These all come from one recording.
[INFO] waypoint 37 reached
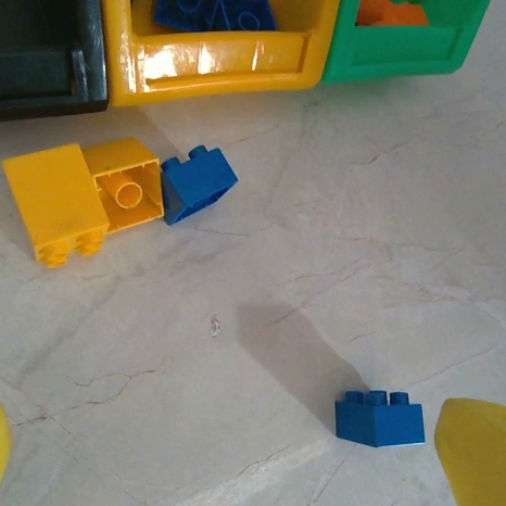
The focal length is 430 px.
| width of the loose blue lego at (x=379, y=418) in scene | 3 cm. |
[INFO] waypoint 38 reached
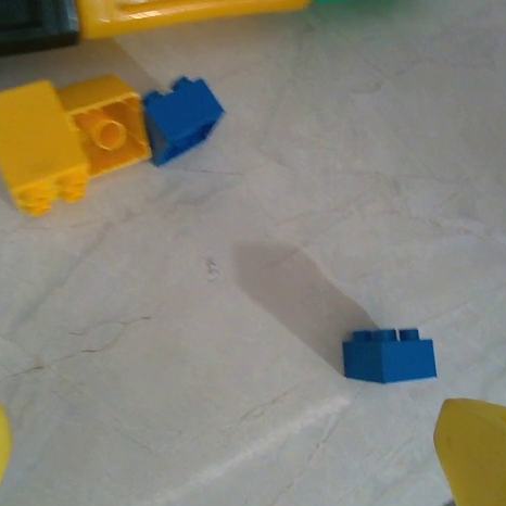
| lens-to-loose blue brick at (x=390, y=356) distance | 20 cm. |
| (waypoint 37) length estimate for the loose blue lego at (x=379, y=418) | 4 cm. |
